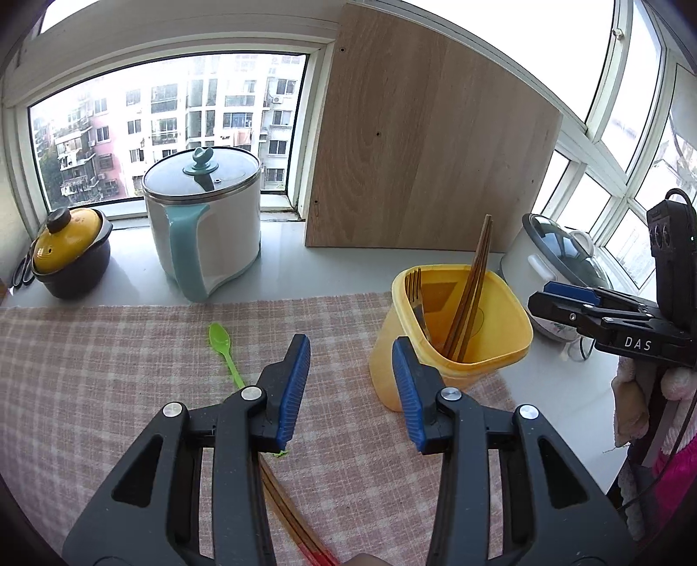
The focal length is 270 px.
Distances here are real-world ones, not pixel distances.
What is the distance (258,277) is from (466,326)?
0.957 feet

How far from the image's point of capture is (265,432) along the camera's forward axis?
0.07 meters

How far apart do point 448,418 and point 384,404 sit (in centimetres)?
23.4

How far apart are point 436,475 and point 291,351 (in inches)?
10.16

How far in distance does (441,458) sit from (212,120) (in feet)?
2.01

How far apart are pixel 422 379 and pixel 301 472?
8.41 inches

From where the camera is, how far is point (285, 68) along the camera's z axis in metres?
0.34

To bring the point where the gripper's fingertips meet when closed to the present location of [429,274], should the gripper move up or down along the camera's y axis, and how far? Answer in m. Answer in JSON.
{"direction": "up", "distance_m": 0.035}

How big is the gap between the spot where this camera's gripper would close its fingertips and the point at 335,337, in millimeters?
213

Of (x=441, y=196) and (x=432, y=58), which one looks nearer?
(x=432, y=58)

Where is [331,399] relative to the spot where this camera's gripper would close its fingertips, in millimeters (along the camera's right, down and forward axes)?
(-20, 104, 146)

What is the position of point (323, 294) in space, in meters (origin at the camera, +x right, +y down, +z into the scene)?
(-0.038, 0.029, 0.388)

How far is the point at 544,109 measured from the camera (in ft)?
1.27

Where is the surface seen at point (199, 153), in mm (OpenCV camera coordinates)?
(-192, -156, 278)

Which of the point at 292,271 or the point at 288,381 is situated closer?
the point at 288,381

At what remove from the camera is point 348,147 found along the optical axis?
1.211ft

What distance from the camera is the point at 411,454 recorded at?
0.24 metres

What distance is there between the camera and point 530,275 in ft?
1.31

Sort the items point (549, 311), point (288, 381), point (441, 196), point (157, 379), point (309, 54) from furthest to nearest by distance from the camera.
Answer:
1. point (441, 196)
2. point (309, 54)
3. point (157, 379)
4. point (549, 311)
5. point (288, 381)

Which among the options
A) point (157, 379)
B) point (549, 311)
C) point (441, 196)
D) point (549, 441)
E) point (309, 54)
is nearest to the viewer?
point (549, 441)

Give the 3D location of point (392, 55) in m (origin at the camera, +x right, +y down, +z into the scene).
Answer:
(0.063, -0.320, 0.291)

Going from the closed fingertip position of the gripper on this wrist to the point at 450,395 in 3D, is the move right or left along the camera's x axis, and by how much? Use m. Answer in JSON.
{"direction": "right", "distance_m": 0.032}

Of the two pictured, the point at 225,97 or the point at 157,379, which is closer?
the point at 157,379

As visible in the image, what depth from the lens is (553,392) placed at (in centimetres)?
33.1

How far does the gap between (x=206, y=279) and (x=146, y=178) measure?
160mm

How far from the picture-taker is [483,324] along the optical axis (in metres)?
0.29

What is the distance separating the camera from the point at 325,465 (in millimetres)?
221
